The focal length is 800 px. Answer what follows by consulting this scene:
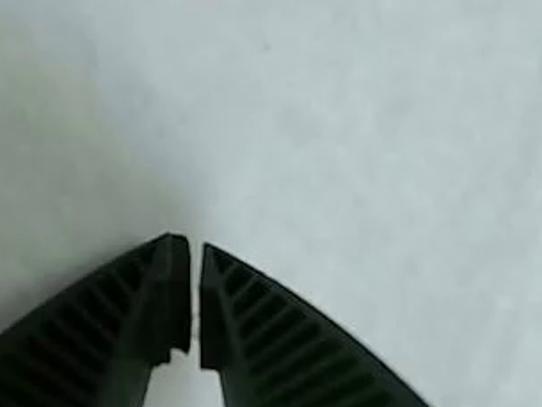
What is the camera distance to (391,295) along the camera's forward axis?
0.447ft

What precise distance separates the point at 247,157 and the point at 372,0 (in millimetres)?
32

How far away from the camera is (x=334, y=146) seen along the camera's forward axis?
0.13 m

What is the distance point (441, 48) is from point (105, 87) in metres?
0.06

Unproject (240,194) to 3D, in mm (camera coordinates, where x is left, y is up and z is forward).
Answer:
(5, 1, 129)

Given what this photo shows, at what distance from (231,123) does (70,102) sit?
2.6 cm

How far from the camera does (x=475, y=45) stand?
0.437 ft

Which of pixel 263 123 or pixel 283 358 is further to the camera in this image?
pixel 263 123

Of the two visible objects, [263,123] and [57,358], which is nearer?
[57,358]

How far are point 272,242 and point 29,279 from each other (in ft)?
0.13

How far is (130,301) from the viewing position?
0.369 ft

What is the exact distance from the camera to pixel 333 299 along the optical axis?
0.14 metres

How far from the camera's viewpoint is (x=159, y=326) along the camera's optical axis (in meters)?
0.12

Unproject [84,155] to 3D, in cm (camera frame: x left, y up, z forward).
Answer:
(2.9, 0.7, 12.3)

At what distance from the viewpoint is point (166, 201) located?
127mm

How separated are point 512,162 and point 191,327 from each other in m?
0.06

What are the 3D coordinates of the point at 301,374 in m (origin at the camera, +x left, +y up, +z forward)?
(-0.004, -0.021, 0.100)

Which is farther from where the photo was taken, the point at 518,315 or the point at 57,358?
the point at 518,315

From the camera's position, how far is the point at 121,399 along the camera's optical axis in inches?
4.06

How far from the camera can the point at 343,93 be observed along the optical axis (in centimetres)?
13.0
